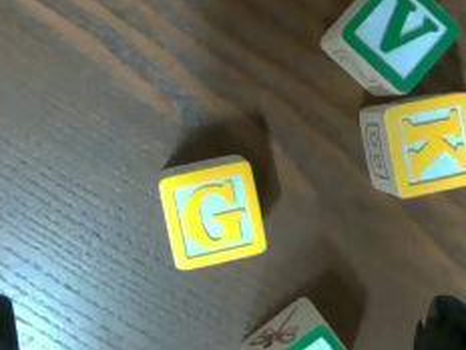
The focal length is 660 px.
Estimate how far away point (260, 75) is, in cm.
24.0
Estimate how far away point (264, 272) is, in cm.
23.9
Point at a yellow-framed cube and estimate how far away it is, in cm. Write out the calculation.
Location: (205, 190)
Edges: (201, 161), (223, 262)
Size in the image = sqrt((223 - 201)**2 + (262 - 161)**2) = 103 px
Real size ~ 3.3 cm
Distance = focal length * real size / size in the image = 660 * 3.3 / 103 = 21.1 cm
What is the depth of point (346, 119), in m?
0.242
